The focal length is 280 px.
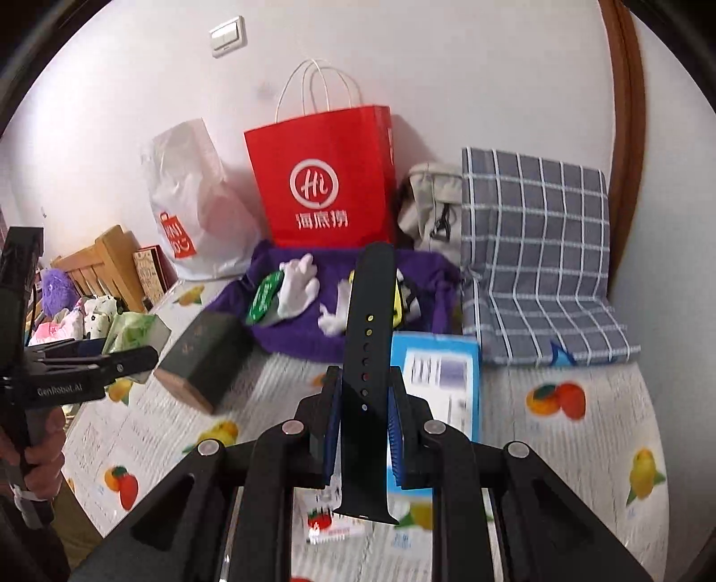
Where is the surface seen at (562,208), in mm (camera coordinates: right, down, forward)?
(294, -141, 312)

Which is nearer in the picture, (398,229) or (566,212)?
(566,212)

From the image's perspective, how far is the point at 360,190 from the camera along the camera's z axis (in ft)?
1.342

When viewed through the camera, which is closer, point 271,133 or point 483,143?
point 271,133

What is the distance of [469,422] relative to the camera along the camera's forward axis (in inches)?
7.66

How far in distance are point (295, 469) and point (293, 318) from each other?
0.344 metres

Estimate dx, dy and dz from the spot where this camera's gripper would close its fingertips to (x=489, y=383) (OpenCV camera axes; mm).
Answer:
(140, 52, 150)

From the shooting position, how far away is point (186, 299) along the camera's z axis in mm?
480

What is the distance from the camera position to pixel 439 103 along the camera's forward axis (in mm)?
385

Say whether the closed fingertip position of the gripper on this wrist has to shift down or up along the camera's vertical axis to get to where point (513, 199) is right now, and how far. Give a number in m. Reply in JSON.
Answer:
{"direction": "up", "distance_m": 0.178}

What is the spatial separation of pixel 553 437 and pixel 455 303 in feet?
0.698

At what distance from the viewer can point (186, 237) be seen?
0.426 m

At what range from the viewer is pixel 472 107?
1.231 feet

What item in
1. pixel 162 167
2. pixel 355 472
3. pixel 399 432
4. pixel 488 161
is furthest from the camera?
pixel 162 167

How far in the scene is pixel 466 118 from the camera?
0.393 meters

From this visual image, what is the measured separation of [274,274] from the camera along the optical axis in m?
0.452

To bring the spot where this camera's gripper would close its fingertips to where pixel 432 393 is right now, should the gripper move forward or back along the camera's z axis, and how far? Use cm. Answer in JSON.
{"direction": "forward", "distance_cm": 9.1}

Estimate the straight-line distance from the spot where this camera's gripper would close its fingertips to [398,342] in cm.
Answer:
14.2

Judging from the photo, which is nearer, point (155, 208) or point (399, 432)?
point (399, 432)

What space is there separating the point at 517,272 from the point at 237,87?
0.646 metres

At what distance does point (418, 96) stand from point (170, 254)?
58.5 cm

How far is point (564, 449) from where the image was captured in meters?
0.198

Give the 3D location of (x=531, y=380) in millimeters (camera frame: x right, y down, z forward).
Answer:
(195, 89, 270)

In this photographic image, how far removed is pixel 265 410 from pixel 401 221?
0.359 meters

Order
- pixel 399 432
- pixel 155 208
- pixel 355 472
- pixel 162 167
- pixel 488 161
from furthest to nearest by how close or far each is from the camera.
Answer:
1. pixel 155 208
2. pixel 162 167
3. pixel 488 161
4. pixel 355 472
5. pixel 399 432

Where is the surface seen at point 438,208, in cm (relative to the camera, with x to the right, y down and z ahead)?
(11.9, -15.2, 41.2)

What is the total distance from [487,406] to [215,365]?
31.0cm
